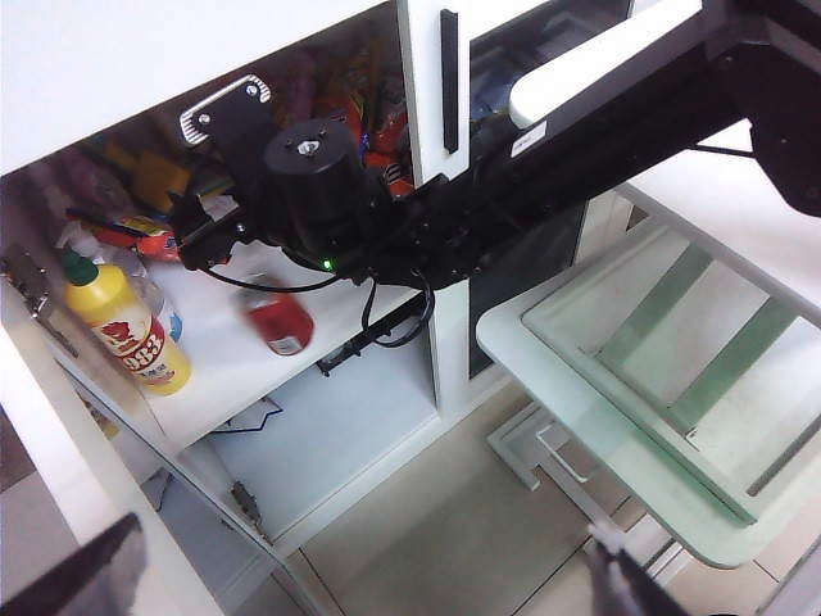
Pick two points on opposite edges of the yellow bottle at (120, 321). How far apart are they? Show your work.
Actual span ≈ 5.5 cm
Edge pixels: (101, 339), (141, 302)
Span in pixels = √((141 − 101)² + (339 − 302)²) = 54 px
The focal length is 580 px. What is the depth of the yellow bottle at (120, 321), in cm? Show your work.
Depth = focal length × actual span / span in pixels = 580 × 5.5 / 54 = 59.1 cm
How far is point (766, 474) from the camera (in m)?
0.717
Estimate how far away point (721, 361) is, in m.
0.729
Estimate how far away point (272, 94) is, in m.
0.906
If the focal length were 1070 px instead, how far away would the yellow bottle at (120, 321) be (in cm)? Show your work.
Depth = focal length × actual span / span in pixels = 1070 × 5.5 / 54 = 109.0 cm
